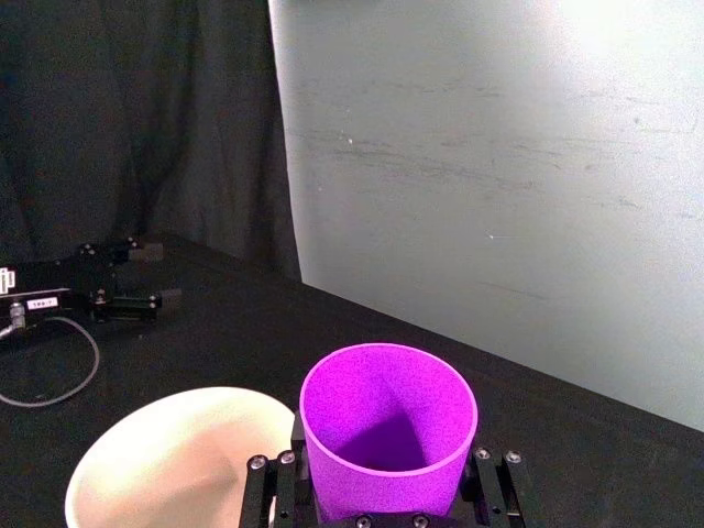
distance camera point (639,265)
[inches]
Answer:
around 24.7 inches
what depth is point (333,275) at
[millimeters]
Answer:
around 1030 millimeters
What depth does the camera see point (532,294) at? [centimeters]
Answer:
around 74.0 centimeters
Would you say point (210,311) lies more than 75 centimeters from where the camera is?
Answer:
no
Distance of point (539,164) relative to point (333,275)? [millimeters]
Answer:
around 522 millimeters
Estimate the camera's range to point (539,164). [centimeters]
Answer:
around 67.3 centimeters
